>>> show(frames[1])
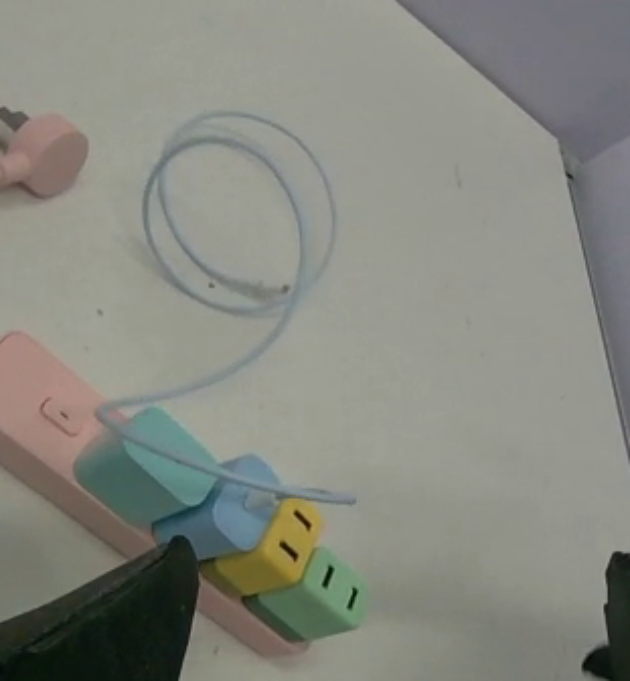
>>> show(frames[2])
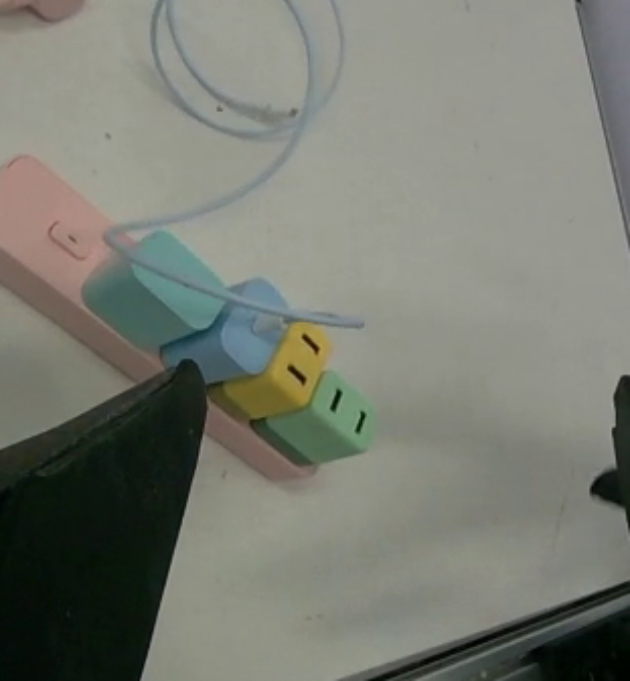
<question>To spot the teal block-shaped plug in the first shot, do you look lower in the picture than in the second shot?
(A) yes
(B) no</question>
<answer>(A)</answer>
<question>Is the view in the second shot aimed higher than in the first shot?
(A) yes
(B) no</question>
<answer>(B)</answer>
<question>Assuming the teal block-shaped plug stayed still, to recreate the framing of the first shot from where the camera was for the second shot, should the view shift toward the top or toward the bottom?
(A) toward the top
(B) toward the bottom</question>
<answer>(A)</answer>
